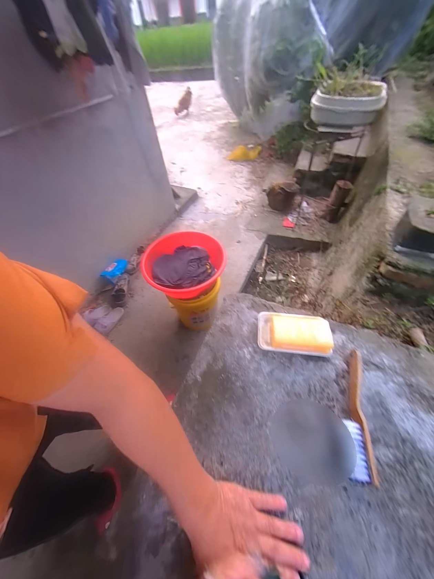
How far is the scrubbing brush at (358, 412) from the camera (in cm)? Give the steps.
Edges: (351, 350), (371, 483)
True span across the line of sight ≈ 23.7 cm
Apparent span = sqrt((371 - 351)^2 + (483 - 350)^2) = 134 px
Focal length ≈ 200 px
Depth = focal length * true span / apparent span = 200 * 23.7 / 134 = 35.4 cm
